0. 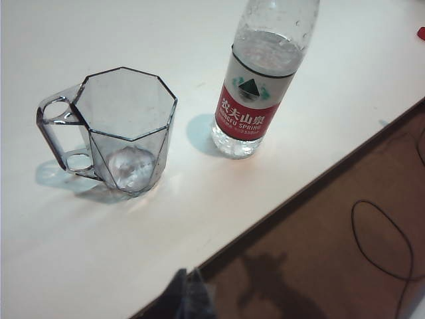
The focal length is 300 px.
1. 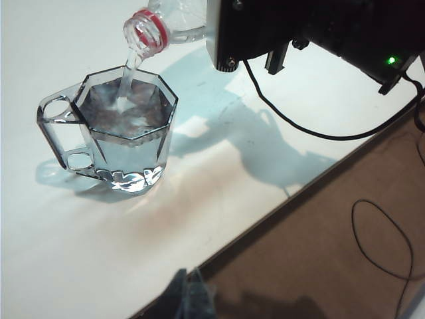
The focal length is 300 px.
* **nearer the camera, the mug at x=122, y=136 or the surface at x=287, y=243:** the mug at x=122, y=136
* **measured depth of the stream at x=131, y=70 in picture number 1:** 26.0 centimetres
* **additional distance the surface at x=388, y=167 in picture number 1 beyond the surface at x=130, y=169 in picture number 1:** 103.3 centimetres
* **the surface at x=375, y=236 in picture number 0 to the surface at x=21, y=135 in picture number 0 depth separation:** 82.8 centimetres
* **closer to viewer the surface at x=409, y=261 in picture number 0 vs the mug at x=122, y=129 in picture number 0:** the mug at x=122, y=129 in picture number 0
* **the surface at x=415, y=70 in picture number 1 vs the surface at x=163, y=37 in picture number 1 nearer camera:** the surface at x=163, y=37 in picture number 1
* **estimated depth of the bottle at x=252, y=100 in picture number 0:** 27.2 centimetres
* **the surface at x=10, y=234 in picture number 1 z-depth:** 26.4 centimetres
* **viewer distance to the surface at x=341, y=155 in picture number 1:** 39.8 centimetres
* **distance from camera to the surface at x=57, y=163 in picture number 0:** 31.1 centimetres
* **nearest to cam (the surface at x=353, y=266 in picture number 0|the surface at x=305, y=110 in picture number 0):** the surface at x=305, y=110 in picture number 0
